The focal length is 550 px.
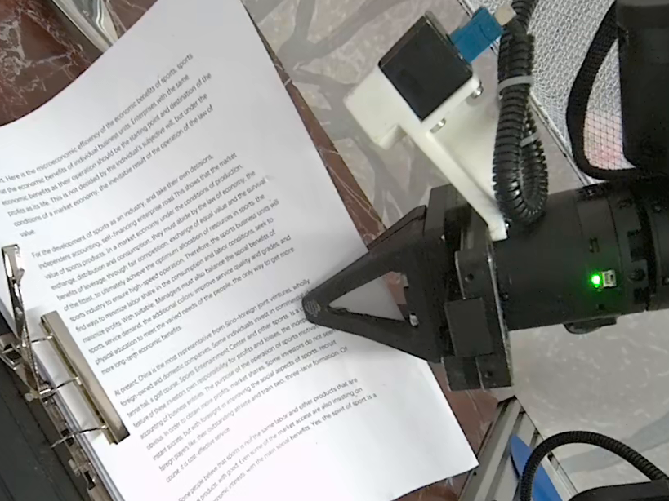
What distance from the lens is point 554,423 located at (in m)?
0.718

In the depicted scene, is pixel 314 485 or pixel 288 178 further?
pixel 314 485

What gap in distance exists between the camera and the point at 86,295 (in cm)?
28.9

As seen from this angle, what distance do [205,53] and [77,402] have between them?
0.198 metres

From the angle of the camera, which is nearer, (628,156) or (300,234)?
(628,156)

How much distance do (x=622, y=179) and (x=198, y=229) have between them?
210 millimetres

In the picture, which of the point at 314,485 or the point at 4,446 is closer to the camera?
the point at 4,446

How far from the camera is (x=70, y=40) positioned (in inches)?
16.31

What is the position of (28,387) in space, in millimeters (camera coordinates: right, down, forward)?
(-146, 60, 235)

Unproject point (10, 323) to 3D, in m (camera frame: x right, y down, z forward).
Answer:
(-0.161, 0.033, 0.245)

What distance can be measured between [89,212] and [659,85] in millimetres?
275

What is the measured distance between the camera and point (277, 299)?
33.8cm

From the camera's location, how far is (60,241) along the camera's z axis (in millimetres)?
293

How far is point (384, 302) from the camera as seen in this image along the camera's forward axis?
316mm

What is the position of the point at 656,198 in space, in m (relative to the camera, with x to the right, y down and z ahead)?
(0.124, -0.017, 0.258)

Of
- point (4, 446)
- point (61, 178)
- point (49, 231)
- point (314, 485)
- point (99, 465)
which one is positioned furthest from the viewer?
point (314, 485)

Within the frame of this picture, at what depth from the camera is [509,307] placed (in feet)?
0.889

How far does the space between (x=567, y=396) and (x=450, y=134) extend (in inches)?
21.63

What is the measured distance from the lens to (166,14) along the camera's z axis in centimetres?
32.4

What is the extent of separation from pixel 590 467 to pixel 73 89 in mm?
687

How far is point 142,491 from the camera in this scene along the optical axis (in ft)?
0.829

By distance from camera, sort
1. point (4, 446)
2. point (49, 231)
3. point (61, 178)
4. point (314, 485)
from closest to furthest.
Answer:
point (4, 446)
point (49, 231)
point (61, 178)
point (314, 485)

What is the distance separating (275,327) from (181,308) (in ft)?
0.196
